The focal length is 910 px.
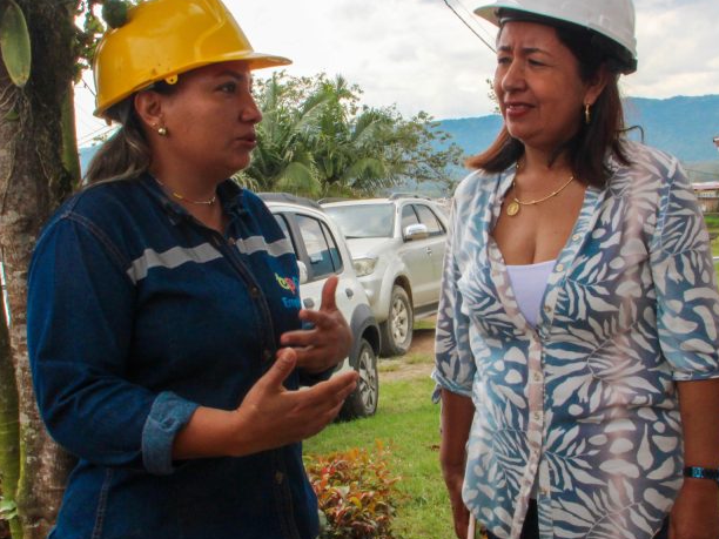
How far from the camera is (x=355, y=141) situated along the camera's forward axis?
25927 mm

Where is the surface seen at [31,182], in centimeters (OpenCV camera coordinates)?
(-80, -21, 222)

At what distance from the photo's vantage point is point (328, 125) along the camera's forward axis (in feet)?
82.6

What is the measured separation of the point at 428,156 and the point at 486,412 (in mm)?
30660

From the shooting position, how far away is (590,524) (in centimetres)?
198

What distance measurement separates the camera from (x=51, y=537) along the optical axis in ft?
5.92

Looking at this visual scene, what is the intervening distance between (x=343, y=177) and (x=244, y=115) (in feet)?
78.3

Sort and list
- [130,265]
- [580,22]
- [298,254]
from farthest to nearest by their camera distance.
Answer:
[298,254]
[580,22]
[130,265]

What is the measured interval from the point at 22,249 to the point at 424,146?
3079 cm

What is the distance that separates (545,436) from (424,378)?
735 centimetres

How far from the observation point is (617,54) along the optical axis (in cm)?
211

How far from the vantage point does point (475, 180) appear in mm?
2353

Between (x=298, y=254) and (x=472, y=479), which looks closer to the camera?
(x=472, y=479)

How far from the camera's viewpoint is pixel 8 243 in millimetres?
2236

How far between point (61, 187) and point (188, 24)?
625 mm

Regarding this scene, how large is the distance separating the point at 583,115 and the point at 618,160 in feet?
0.50

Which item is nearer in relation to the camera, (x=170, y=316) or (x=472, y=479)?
(x=170, y=316)

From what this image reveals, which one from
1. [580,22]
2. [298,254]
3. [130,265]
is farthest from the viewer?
[298,254]

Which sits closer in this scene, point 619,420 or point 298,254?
point 619,420

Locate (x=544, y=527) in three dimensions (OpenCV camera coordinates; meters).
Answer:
(0.41, 0.57, 2.02)

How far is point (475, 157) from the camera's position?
2.38 metres

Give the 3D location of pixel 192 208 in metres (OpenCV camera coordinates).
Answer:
(-0.35, -0.13, 1.94)

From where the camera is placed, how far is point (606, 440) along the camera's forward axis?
197 cm
